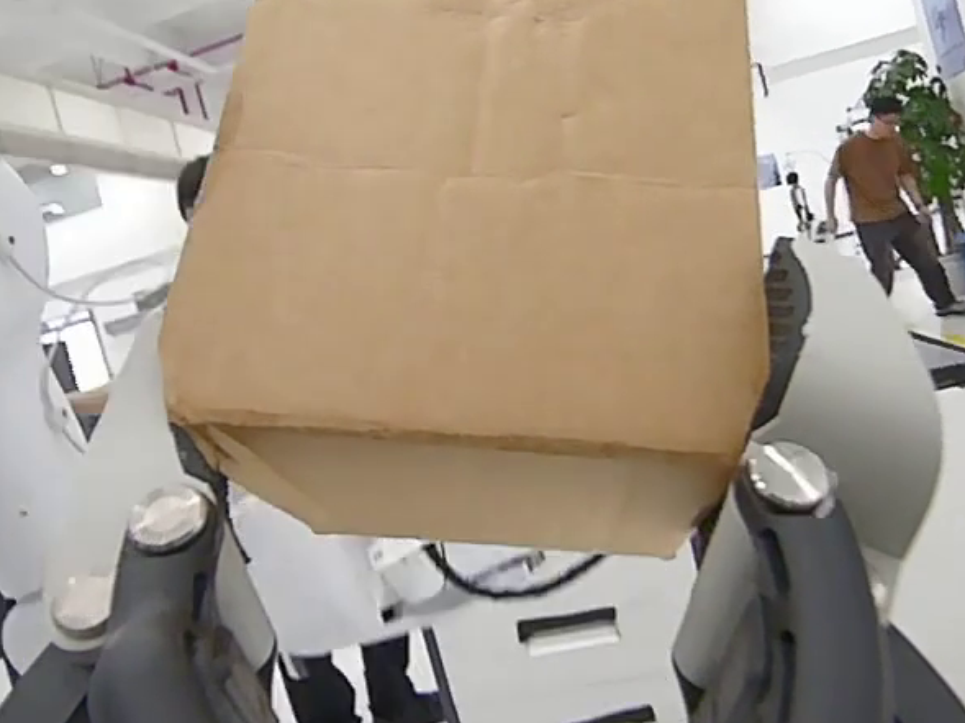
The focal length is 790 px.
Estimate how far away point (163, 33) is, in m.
6.726
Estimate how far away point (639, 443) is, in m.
0.094
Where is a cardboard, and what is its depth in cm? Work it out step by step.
Pixel: (469, 295)
Edges: (183, 249), (760, 268)
Size in the image = √((760 - 183)² + (268 - 249)²) = 577 px
True size ≈ 7.8 cm
Distance from the camera = focal length · true size / size in the image = 790 · 7.8 / 577 = 10.7 cm
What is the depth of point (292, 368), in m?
0.100
